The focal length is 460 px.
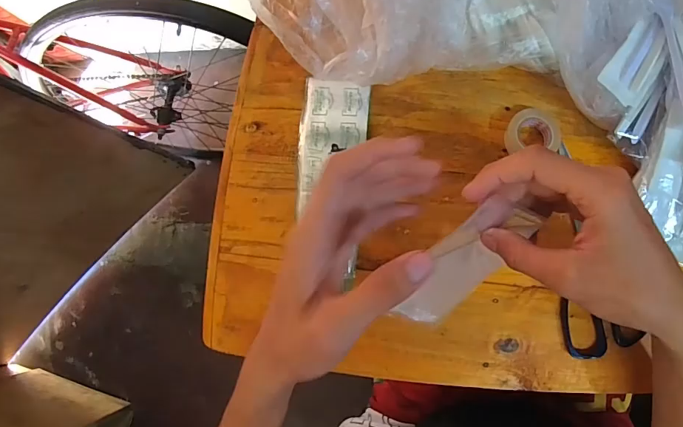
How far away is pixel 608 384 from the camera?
0.317 m

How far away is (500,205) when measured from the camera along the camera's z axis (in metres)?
0.272

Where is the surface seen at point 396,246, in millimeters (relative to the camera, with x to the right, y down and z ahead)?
(45, 27, 368)

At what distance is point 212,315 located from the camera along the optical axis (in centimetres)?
38.1

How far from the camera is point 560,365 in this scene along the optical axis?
1.075ft

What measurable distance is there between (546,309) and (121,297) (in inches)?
45.68

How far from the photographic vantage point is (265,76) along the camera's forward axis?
397mm

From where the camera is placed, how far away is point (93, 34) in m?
1.443

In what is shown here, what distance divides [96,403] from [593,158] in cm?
129.3

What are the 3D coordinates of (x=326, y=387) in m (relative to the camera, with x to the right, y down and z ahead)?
(-0.050, 0.464, 1.164)

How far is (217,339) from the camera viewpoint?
0.379 meters

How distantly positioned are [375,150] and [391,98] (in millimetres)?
142

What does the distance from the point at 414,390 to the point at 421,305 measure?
0.519 ft

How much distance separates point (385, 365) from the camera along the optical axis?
35.7 centimetres

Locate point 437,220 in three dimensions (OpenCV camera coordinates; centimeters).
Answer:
(7.6, 0.5, 35.8)

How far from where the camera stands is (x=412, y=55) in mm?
328

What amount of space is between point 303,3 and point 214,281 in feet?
0.815

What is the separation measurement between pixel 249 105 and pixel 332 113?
81 mm
